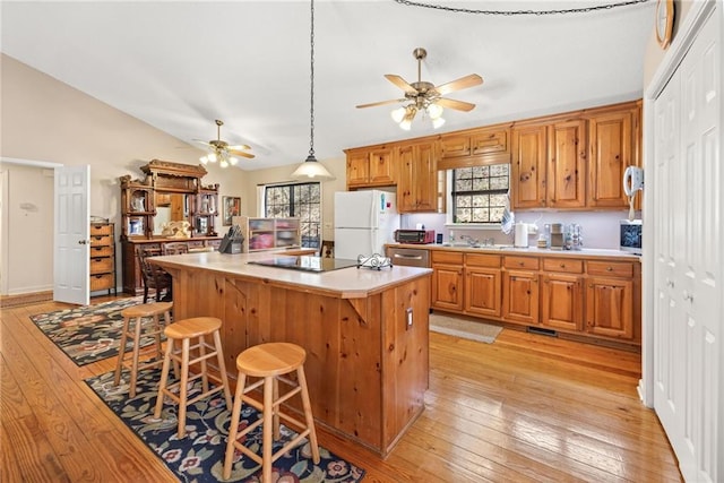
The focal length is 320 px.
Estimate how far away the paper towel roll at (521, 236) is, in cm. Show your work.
Edge pixels: (521, 222), (521, 247)
Actual size ~ 30.4 cm
Size in pixels = 247 - 222 = 25 px
Depth = focal length * actual size / size in pixels = 320 * 30.4 / 25 = 389.1 cm
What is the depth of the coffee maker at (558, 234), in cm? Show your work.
Edge pixels: (556, 223), (557, 249)
Actual size ~ 29.1 cm
Size in pixels = sqrt((557 - 556)**2 + (249 - 223)**2) = 26 px
Depth = focal length * actual size / size in pixels = 320 * 29.1 / 26 = 358.2 cm
